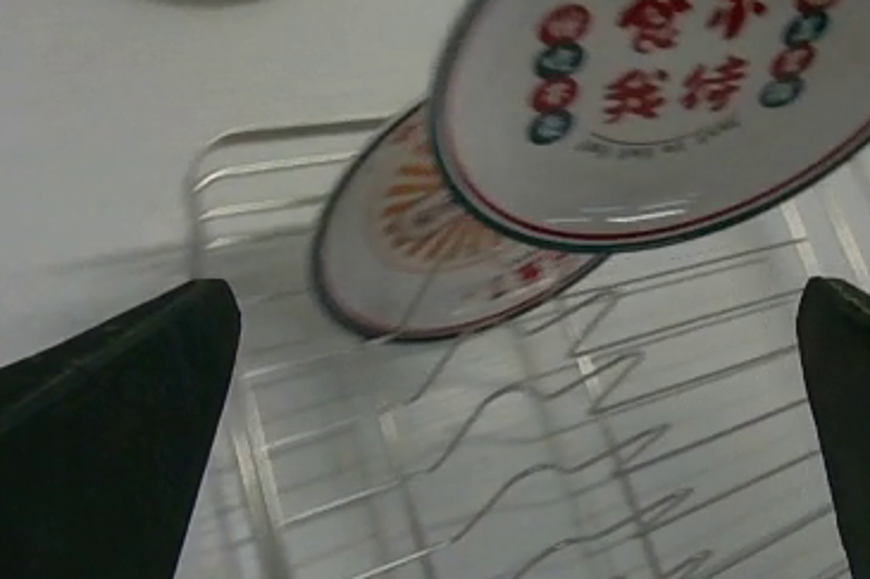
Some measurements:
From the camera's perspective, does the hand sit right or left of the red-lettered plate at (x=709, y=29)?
left
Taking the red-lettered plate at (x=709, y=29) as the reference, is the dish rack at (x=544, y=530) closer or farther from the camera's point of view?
farther
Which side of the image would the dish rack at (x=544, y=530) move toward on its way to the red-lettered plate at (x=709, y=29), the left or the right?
right
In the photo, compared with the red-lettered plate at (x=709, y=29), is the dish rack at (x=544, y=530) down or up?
down
